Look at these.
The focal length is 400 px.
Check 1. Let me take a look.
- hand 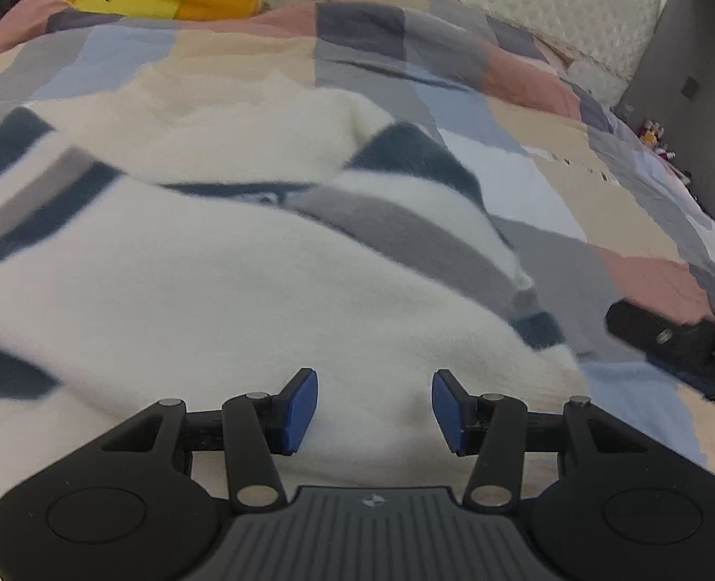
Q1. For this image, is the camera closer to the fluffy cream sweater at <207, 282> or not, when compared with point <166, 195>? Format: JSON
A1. {"result": true}

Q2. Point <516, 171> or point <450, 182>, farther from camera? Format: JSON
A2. {"result": "point <516, 171>"}

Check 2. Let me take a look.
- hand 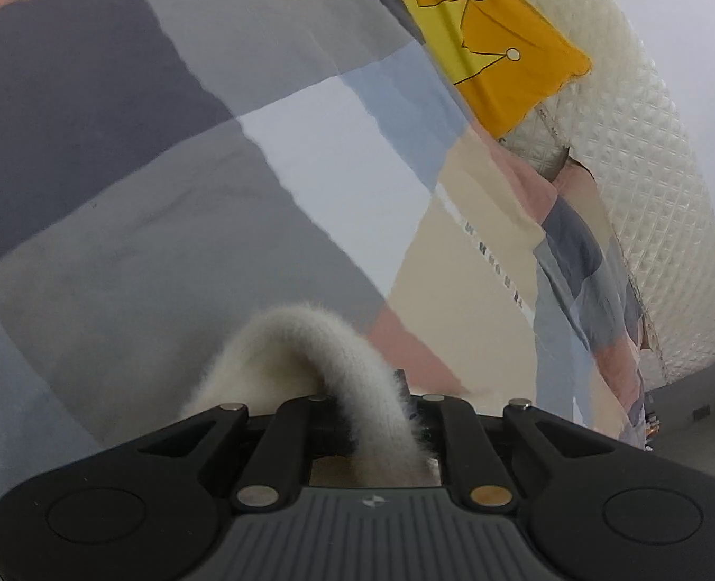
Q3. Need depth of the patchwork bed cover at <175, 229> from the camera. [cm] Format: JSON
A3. {"result_cm": 17.7}

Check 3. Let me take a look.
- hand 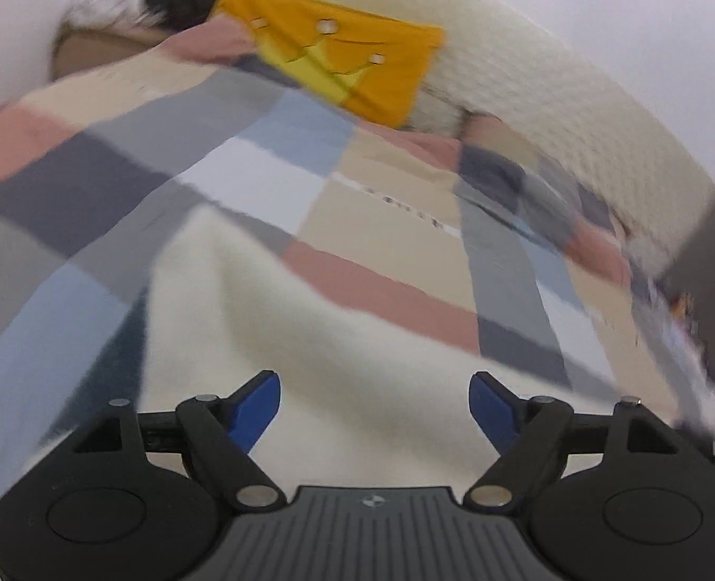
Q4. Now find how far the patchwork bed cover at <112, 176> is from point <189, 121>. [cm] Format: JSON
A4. {"result_cm": 21.4}

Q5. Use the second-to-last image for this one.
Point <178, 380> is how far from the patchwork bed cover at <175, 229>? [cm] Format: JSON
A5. {"result_cm": 7.2}

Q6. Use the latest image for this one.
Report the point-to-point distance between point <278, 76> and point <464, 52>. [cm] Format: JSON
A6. {"result_cm": 56.4}

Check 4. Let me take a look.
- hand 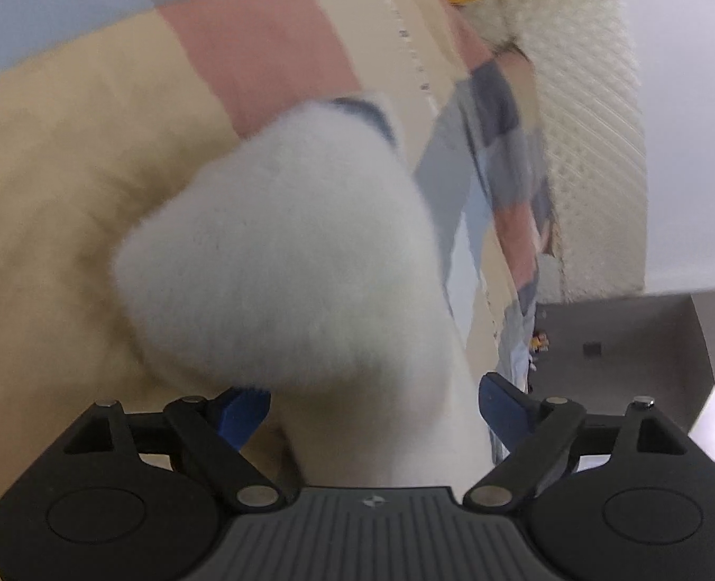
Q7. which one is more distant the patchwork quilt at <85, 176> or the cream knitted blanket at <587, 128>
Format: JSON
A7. {"result": "cream knitted blanket"}

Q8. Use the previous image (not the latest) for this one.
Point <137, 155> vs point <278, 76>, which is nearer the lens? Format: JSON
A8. {"result": "point <137, 155>"}

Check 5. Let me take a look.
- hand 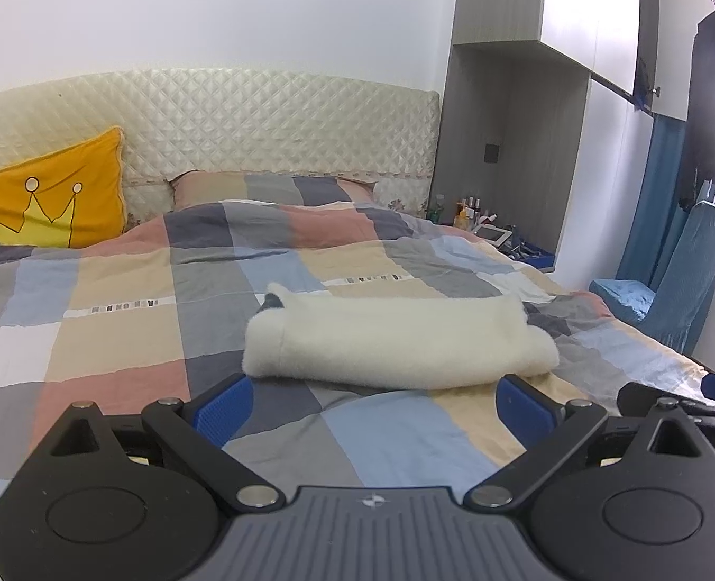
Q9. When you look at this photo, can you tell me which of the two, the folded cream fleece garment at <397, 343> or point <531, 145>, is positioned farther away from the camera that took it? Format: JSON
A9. {"result": "point <531, 145>"}

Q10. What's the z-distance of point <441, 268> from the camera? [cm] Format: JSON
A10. {"result_cm": 103.6}

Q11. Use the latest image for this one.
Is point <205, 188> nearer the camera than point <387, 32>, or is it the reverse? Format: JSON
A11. {"result": "point <205, 188>"}

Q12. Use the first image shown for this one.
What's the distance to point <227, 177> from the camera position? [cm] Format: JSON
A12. {"result_cm": 28.9}

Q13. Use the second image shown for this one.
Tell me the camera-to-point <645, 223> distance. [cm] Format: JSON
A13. {"result_cm": 90.2}

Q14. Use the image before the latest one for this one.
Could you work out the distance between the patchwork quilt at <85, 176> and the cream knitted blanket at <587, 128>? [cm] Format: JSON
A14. {"result_cm": 125.3}

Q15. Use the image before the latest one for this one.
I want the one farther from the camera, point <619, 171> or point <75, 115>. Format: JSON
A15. {"result": "point <619, 171>"}

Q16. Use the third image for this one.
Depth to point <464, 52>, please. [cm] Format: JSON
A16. {"result_cm": 98.3}

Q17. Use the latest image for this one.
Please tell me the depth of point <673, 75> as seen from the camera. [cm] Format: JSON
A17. {"result_cm": 133.6}

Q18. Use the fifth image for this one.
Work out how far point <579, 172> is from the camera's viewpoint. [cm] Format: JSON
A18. {"result_cm": 139.6}

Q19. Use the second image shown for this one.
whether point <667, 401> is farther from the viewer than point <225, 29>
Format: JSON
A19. {"result": true}

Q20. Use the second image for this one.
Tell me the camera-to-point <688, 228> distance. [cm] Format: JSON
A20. {"result_cm": 86.2}

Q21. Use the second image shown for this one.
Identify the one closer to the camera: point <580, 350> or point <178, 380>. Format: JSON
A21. {"result": "point <178, 380>"}

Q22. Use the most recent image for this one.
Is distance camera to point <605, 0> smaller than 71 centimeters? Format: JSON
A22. {"result": false}

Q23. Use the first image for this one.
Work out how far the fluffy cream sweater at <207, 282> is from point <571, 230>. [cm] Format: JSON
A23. {"result_cm": 40.6}

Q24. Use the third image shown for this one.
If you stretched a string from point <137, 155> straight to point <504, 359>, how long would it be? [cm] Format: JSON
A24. {"result_cm": 52.0}

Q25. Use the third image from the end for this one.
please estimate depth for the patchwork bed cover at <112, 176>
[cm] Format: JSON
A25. {"result_cm": 37.8}

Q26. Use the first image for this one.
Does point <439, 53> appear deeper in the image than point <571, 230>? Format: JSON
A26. {"result": true}

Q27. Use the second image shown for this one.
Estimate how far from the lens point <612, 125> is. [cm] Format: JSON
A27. {"result_cm": 80.7}

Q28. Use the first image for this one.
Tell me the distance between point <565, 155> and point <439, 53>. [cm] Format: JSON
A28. {"result_cm": 29.8}

